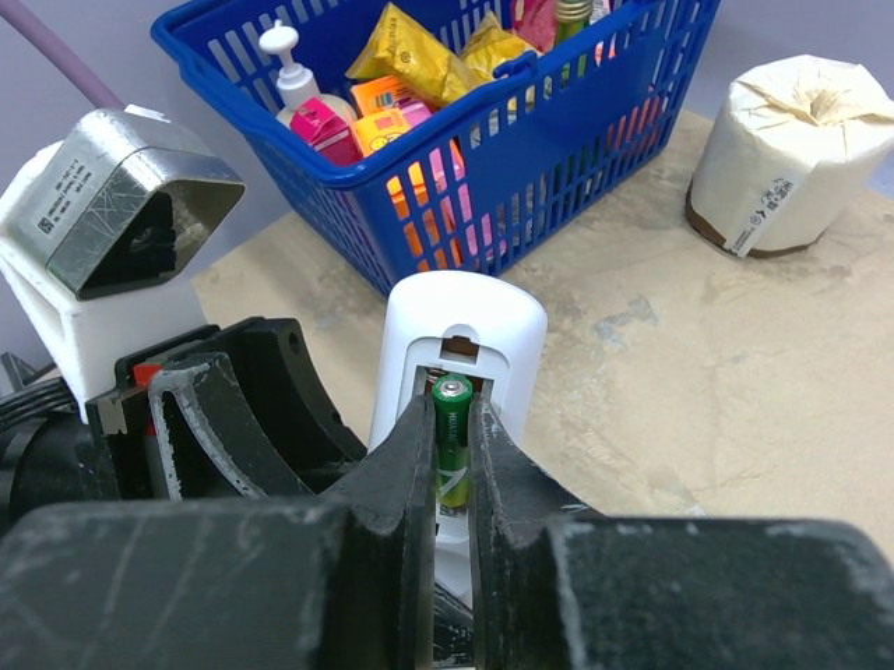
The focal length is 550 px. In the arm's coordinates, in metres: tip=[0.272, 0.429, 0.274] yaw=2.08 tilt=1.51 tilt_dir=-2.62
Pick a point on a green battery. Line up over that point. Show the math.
Green battery: pixel (451, 391)
Where the gripper would land: (452, 409)
Offset right in the image ~ 0.001 m
Offset up in the image ~ -0.002 m
Image right, in the arm's axes = (cos(yaw), sin(yaw)) = (cos(2.08), sin(2.08)) = (-0.487, 0.873)
Image up, in the arm's axes = (-sin(yaw), cos(yaw)) = (-0.873, -0.487)
Move = offset right * image right + offset up * image up = 0.001 * (-0.487, 0.873) + (-0.002) * (-0.873, -0.487) = (0.001, 0.002) m
Target = tip + move = (0.272, 0.429) + (0.001, 0.002) = (0.273, 0.431) m
Length of the move = sqrt(0.001**2 + 0.002**2) = 0.002 m
Already lined up (within 0.02 m)? 0.002 < 0.02, so yes
